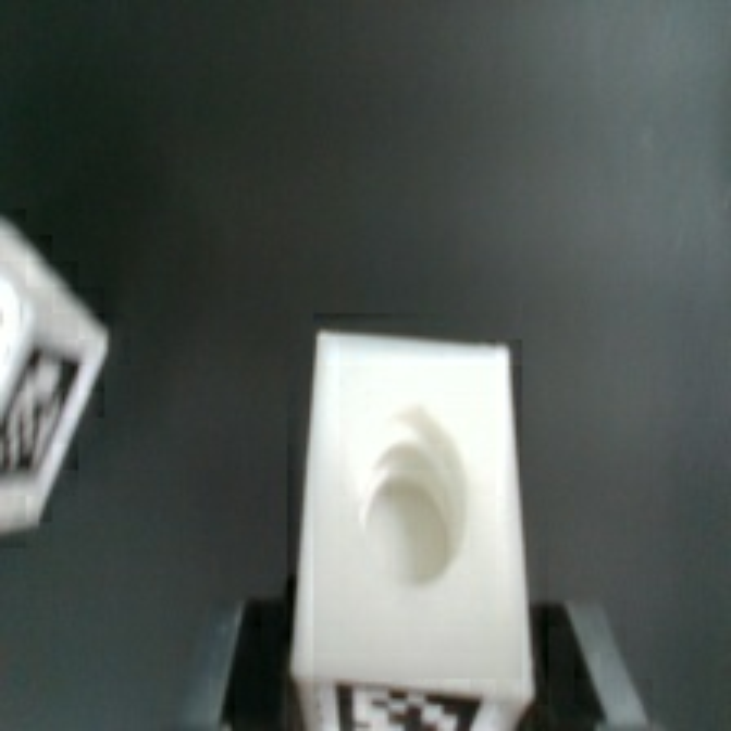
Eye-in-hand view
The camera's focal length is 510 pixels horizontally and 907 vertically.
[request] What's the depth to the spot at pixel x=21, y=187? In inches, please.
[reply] approx. 5.2 inches
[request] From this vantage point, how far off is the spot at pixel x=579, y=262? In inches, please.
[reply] approx. 5.2 inches
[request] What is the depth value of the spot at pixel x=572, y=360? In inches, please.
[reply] approx. 5.1 inches
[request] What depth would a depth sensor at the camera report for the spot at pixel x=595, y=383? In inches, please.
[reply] approx. 5.1 inches
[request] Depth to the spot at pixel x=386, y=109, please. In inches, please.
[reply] approx. 5.2 inches
